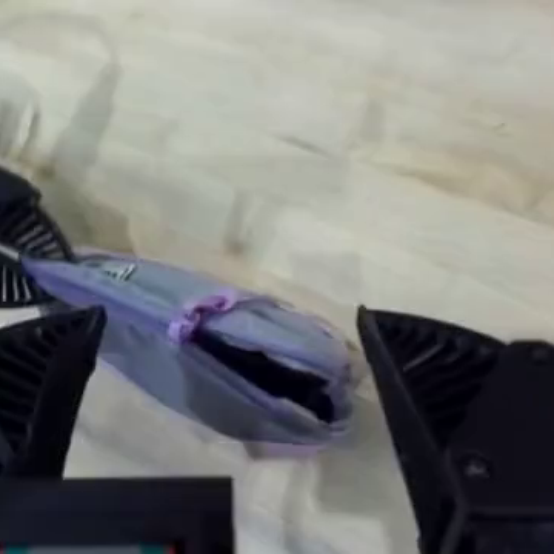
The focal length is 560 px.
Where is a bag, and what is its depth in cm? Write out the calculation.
Pixel: (240, 360)
Edge pixels: (41, 260), (351, 418)
Apparent size = √((351 - 41)² + (418 - 260)²) = 348 px
Actual size ≈ 20.1 cm
Depth = focal length × actual size / apparent size = 560 × 20.1 / 348 = 32.3 cm
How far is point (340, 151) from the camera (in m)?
0.380
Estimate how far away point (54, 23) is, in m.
0.466
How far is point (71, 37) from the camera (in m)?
0.459
